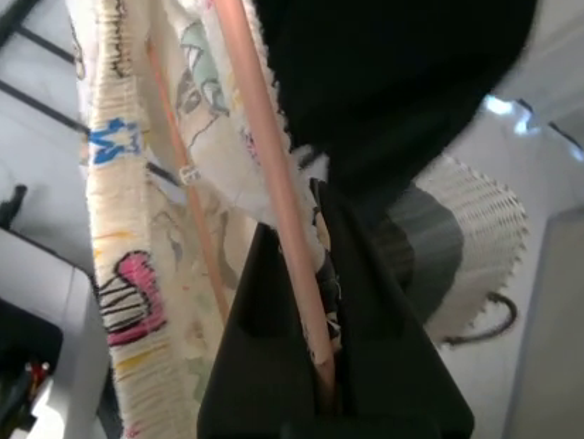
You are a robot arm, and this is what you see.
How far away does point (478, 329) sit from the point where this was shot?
approximately 32 in
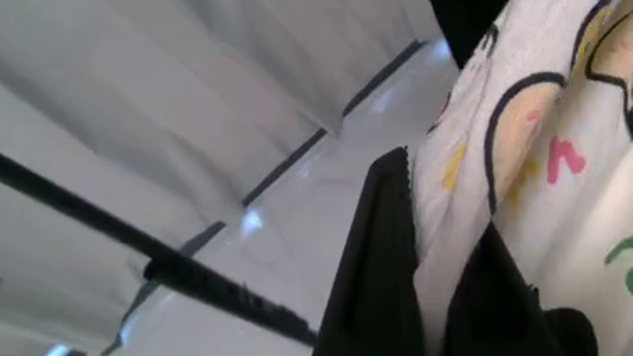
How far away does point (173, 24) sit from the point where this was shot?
approximately 52 in
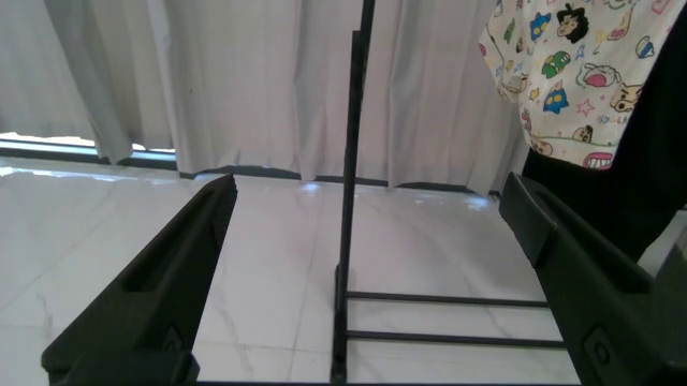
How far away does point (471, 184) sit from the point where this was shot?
approximately 65 in
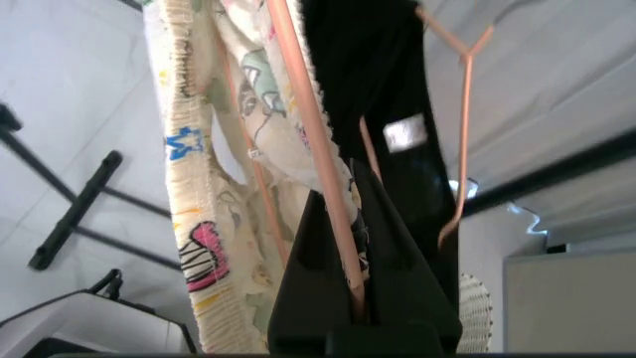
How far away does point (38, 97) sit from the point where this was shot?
approximately 42 in
